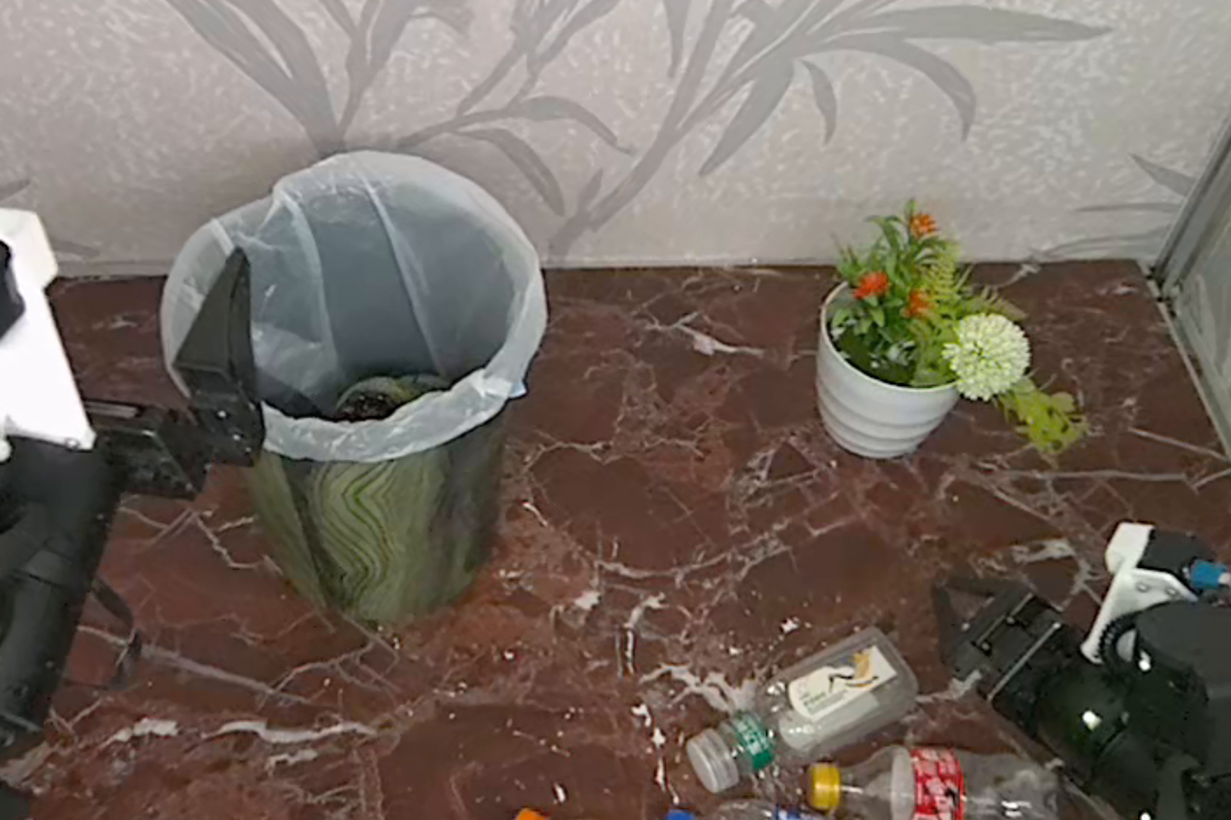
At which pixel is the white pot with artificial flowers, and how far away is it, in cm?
(908, 329), 99.5 cm
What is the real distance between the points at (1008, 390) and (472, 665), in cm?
45.6
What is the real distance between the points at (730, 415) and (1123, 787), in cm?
51.6
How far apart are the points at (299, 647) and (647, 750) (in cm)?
27.3
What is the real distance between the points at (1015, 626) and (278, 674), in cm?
52.5
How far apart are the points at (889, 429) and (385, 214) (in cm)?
44.2
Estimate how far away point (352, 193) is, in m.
0.924
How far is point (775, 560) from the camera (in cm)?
103.2
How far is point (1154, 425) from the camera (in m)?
1.123
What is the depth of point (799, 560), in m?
1.032
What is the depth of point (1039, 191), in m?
1.215
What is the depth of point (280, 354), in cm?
99.6
